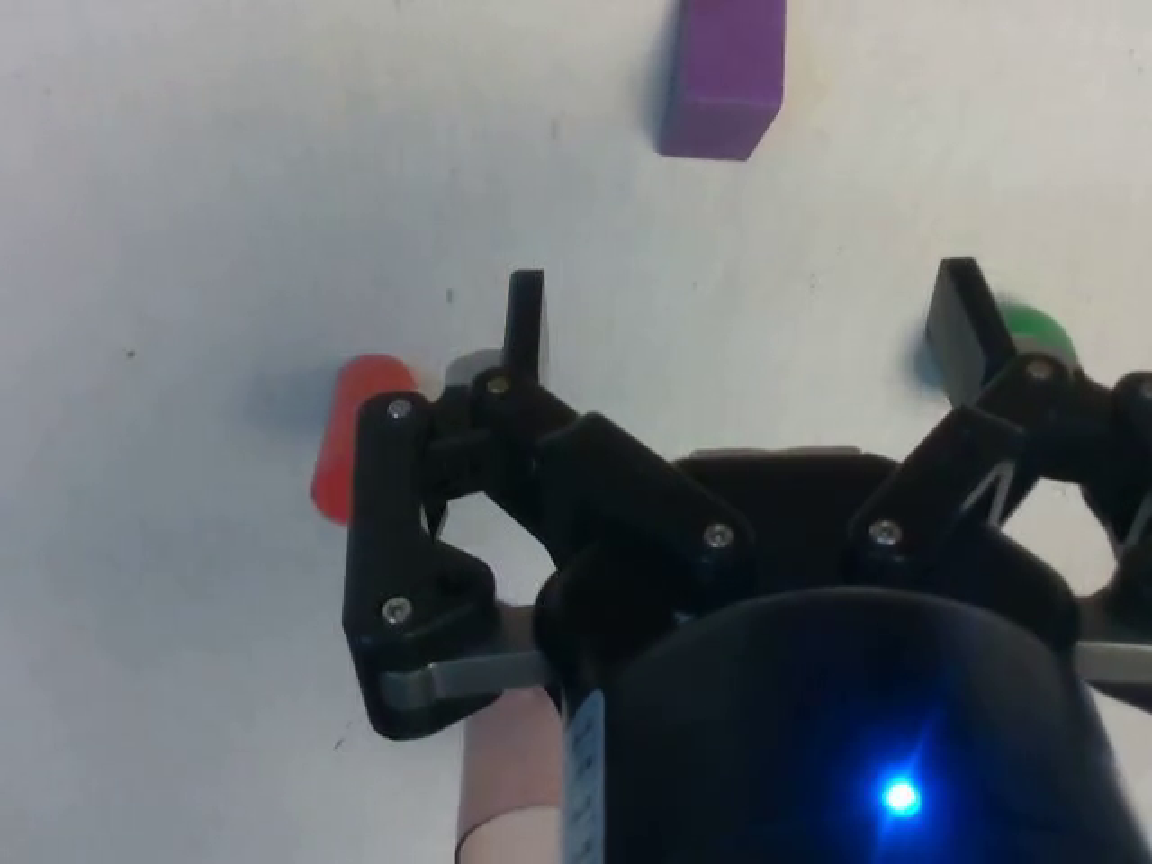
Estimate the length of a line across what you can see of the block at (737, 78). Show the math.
Actual size: about 3.0 cm
Edges: (674, 73), (782, 82)
Size in the image = sqrt((782 - 674)^2 + (82 - 73)^2) = 108 px
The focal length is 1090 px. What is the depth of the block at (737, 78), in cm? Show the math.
Depth = focal length * actual size / size in the image = 1090 * 3.0 / 108 = 30.3 cm
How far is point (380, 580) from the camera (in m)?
0.149
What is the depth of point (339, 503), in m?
0.350
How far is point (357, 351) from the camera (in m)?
0.389
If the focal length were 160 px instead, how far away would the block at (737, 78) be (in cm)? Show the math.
Depth = focal length * actual size / size in the image = 160 * 3.0 / 108 = 4.4 cm
